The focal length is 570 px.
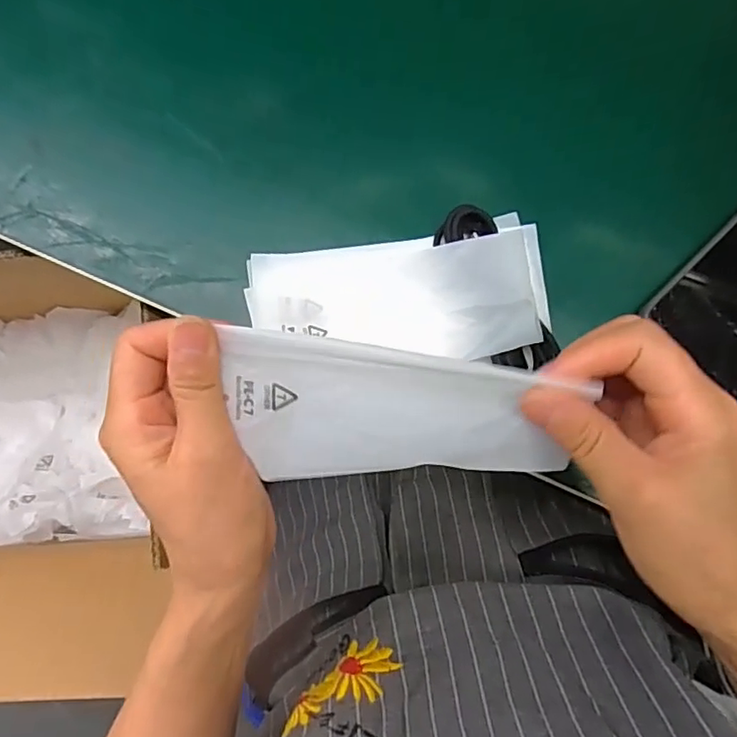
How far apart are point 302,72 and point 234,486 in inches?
22.70

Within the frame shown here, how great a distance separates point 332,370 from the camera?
0.244m

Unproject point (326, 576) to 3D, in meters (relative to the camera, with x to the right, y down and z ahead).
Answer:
(-0.028, 0.139, 0.382)

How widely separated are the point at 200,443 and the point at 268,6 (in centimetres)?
55.9

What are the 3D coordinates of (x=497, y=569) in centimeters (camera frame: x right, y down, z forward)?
(7.5, 11.7, 33.2)

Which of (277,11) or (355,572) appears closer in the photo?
(355,572)

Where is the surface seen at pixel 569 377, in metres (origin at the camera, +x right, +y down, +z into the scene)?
(0.078, 0.003, 0.222)

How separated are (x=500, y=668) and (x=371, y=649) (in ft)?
0.195

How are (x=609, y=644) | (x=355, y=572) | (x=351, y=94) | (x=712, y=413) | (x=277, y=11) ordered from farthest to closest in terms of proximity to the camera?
(x=351, y=94) > (x=277, y=11) > (x=355, y=572) > (x=609, y=644) > (x=712, y=413)

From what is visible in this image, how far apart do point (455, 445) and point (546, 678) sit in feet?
0.364

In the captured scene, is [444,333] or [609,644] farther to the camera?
[444,333]

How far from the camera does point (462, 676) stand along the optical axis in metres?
0.254

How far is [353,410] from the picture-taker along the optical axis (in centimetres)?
24.7

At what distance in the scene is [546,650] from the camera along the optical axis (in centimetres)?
26.2

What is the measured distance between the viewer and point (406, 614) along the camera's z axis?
28.3 cm

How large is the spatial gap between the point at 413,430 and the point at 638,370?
0.302 feet

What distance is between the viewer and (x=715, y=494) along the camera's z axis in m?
0.203

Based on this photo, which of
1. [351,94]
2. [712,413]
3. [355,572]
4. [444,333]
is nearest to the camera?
[712,413]

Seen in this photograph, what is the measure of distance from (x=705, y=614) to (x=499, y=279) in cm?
17.9

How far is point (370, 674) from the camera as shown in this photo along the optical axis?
0.837 feet

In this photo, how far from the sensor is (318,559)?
39.7 centimetres

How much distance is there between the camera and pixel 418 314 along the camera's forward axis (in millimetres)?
332

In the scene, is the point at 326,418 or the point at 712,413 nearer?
the point at 712,413
